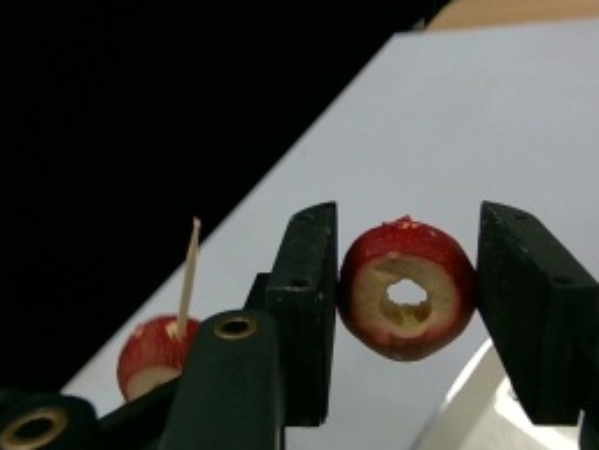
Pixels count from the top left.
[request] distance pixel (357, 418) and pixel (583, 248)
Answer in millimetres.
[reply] ~144 millimetres
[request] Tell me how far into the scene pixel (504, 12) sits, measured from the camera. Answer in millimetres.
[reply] ~462 millimetres
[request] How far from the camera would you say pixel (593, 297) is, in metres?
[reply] ~0.065 metres
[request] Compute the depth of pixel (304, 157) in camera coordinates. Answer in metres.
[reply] ~0.502 metres
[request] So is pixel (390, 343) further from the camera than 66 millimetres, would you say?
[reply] yes
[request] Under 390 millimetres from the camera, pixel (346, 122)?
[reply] no
